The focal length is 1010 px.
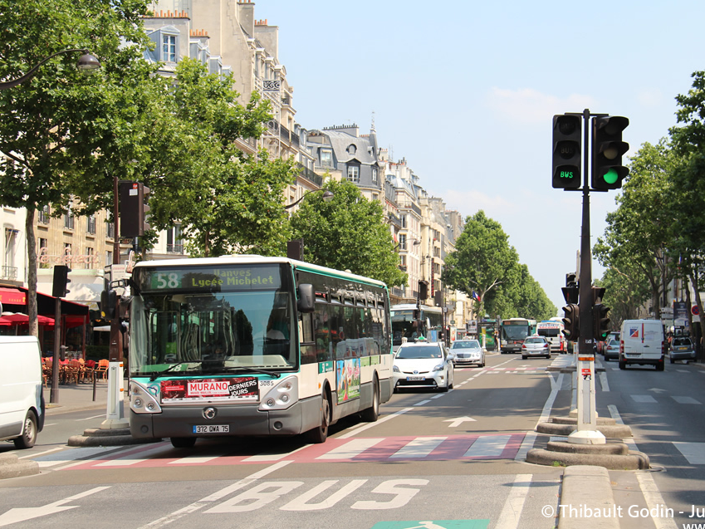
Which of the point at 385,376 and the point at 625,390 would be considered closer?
the point at 385,376

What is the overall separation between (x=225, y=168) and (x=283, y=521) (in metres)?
33.6

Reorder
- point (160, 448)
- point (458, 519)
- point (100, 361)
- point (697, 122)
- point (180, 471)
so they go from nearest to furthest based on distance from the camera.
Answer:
point (458, 519), point (180, 471), point (160, 448), point (697, 122), point (100, 361)

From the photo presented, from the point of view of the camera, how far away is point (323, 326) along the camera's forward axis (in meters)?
15.8

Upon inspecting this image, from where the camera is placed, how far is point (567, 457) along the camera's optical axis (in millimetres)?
11571

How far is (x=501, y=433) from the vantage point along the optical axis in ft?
53.6

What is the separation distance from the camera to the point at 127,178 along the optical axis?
1187 inches

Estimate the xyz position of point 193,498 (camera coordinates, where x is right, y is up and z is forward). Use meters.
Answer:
(-1.58, -2.33, 10.04)

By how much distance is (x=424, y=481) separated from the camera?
10825 mm

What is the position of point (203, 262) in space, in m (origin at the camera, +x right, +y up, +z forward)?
(-2.10, 0.02, 14.30)

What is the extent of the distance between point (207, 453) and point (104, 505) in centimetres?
511

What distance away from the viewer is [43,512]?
9519 mm

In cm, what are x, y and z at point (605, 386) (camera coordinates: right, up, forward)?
(822, -396, 3248)

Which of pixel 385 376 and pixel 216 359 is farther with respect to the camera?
pixel 385 376

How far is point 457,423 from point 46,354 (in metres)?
27.4

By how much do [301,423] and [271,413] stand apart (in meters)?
0.54

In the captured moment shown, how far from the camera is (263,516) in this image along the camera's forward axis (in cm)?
883

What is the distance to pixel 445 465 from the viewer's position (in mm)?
12224

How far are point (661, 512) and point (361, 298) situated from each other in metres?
11.3

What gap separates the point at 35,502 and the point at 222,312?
14.6ft

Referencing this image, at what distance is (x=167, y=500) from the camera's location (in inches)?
392

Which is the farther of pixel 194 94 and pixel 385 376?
pixel 194 94

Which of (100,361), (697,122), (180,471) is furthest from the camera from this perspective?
(100,361)
